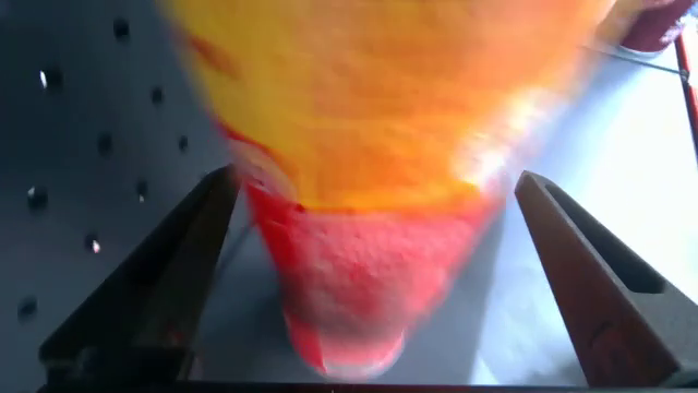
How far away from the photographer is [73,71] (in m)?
0.092

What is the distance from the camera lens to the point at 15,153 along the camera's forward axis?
8.7 centimetres

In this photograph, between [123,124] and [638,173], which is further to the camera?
[638,173]

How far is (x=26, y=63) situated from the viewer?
82 mm

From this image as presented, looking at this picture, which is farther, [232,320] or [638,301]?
[232,320]

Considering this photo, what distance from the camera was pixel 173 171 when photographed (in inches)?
5.55

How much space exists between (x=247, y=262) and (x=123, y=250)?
8.4 cm

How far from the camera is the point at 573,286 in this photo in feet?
0.310

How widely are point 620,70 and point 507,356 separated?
0.307m

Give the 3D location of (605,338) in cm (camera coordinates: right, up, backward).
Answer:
(5.9, -3.2, -8.2)

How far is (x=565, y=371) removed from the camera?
189 millimetres

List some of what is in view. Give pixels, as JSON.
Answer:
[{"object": "can", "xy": [360, 218]}]

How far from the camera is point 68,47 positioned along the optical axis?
0.089 m

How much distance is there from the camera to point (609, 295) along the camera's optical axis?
3.18 inches

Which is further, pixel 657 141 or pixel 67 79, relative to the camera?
pixel 657 141

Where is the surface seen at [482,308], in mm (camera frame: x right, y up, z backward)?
(77, -62, -205)

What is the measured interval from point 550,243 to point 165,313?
0.342ft

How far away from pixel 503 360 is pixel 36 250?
8.11 inches
